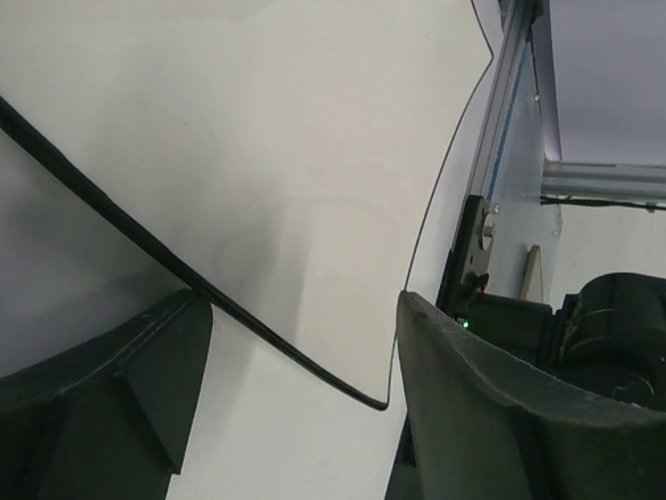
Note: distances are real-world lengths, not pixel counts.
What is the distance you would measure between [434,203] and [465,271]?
7.9 cm

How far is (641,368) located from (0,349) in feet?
1.02

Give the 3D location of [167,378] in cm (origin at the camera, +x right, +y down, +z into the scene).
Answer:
(-3.7, 2.8, 11.3)

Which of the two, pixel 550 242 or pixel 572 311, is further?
pixel 550 242

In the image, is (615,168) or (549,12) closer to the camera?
(549,12)

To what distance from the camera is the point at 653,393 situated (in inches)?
11.64

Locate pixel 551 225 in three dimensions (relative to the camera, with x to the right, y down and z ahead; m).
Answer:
(0.318, -0.036, 0.762)

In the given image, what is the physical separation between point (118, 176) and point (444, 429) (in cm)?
8.7

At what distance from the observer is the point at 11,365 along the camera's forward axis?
0.332 feet

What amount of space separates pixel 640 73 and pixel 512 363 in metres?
0.51

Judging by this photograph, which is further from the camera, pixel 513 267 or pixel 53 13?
pixel 513 267

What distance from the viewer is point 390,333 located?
0.29m

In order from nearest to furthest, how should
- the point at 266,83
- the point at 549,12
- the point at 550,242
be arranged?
the point at 266,83 → the point at 549,12 → the point at 550,242

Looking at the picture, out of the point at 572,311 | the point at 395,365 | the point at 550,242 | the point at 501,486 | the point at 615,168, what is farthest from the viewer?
the point at 550,242

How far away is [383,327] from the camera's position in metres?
0.28

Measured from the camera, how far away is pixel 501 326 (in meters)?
0.35

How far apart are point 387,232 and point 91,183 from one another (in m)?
0.17

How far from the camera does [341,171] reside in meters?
0.21

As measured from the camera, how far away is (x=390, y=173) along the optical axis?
253mm

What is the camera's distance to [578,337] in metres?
0.31

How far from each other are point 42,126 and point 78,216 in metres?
0.02

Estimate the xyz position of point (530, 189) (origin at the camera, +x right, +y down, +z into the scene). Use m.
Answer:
(0.217, -0.066, 0.576)

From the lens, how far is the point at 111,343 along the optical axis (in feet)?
0.32
